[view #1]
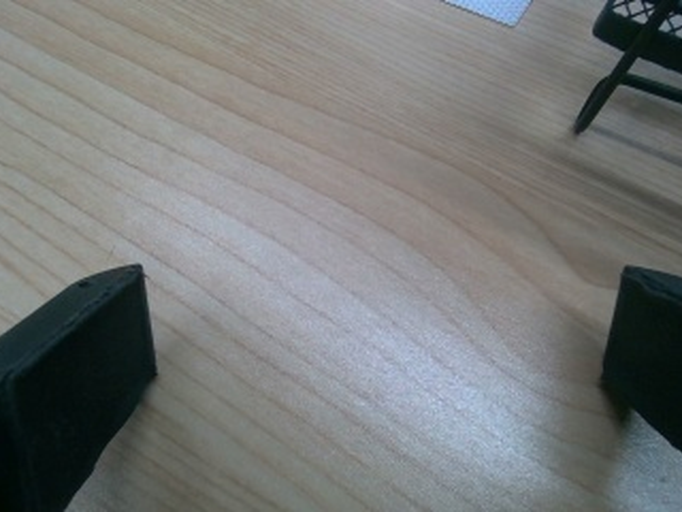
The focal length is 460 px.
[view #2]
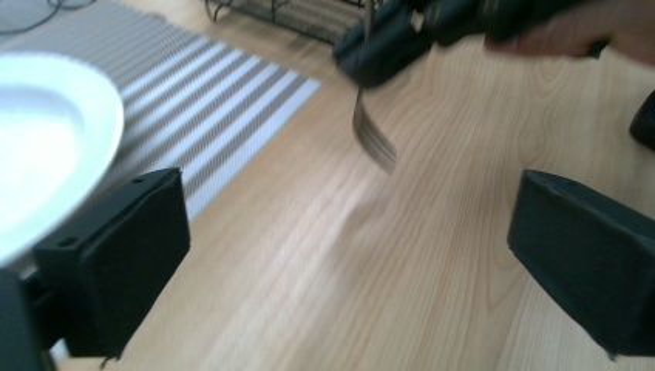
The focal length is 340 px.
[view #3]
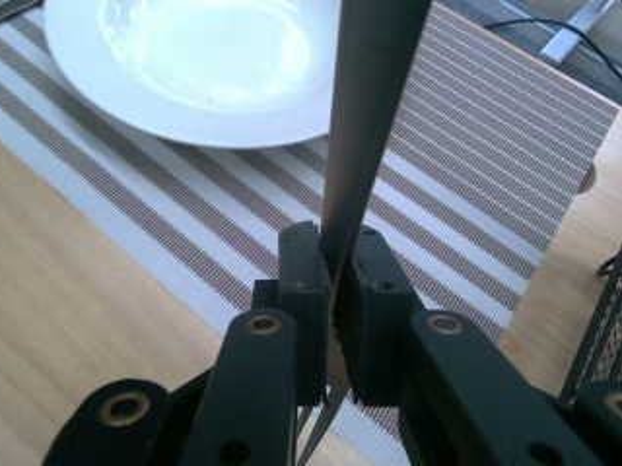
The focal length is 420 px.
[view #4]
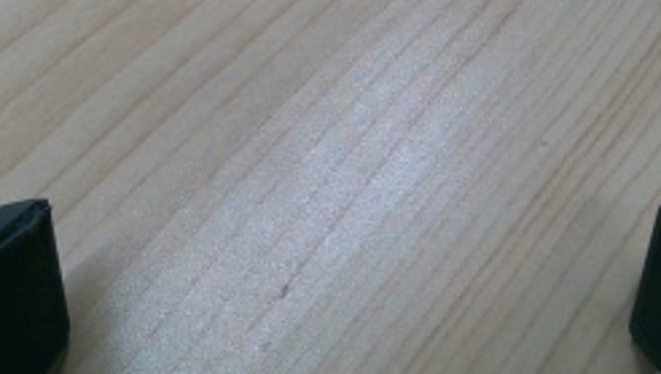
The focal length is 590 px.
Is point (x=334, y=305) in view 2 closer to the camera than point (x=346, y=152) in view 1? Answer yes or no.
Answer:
no
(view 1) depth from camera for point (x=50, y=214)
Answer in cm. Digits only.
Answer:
11.3
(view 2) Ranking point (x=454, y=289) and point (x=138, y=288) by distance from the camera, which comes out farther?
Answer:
point (x=454, y=289)
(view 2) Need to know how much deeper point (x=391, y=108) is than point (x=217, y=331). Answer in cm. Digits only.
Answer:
11.4
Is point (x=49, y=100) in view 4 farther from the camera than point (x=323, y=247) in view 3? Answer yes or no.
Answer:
yes
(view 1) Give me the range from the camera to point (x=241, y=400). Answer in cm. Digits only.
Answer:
9.5
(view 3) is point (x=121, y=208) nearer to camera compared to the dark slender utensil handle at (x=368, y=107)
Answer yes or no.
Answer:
no
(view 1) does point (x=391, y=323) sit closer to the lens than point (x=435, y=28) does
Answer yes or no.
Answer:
yes
